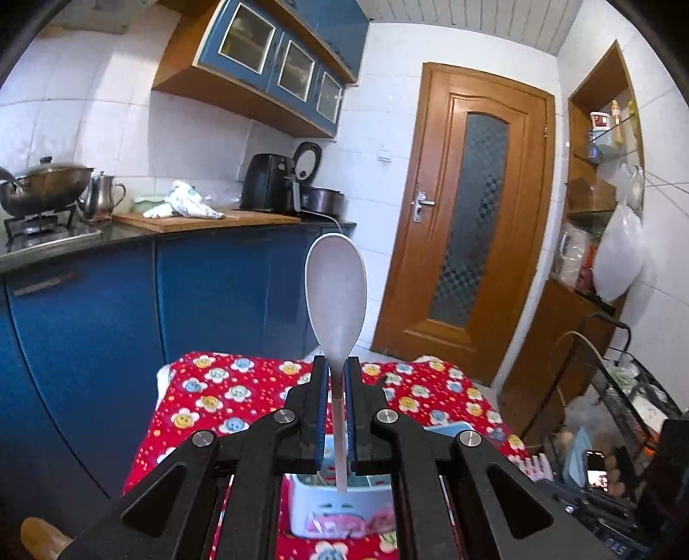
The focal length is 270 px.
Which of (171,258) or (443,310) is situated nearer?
(171,258)

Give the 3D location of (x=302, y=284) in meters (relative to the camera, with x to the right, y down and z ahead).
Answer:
(-0.168, -0.048, 1.233)

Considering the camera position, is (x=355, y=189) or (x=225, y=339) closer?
(x=225, y=339)

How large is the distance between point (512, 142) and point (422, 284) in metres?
1.034

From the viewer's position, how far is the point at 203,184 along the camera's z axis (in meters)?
1.067

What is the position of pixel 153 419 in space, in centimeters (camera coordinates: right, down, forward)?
(-25.5, 17.1, 27.2)

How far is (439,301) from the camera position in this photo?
149.6 centimetres

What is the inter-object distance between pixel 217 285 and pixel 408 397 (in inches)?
23.50

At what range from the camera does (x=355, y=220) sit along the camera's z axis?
5.179 ft

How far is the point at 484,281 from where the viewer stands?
1369mm

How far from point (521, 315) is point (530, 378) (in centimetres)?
41.1

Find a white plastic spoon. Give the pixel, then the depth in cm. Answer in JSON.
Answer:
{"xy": [336, 293], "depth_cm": 12.2}

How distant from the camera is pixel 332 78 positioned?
3.874 feet

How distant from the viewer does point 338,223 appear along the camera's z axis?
141.2 cm

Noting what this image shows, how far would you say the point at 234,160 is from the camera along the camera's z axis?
118.2cm

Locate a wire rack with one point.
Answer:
(624, 409)

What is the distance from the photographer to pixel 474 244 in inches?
52.83

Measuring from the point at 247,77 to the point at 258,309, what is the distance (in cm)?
91.1

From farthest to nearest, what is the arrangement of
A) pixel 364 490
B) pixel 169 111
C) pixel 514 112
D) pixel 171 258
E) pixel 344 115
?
pixel 344 115, pixel 514 112, pixel 169 111, pixel 171 258, pixel 364 490

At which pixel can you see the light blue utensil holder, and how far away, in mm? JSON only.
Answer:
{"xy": [339, 512], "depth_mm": 171}

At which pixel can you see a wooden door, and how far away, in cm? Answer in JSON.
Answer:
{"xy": [469, 219], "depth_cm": 131.7}
